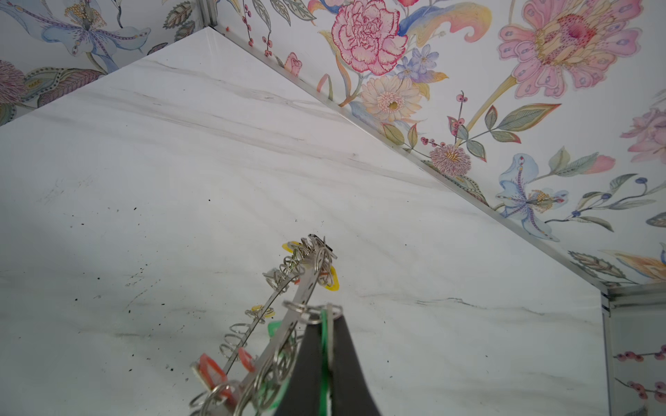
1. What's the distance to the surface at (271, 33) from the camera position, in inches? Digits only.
23.0
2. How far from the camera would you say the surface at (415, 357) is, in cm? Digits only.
36.8
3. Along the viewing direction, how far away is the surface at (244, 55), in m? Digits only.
0.598
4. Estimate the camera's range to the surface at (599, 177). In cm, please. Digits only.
40.9
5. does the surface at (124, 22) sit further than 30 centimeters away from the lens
yes
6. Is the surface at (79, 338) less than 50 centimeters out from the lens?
yes
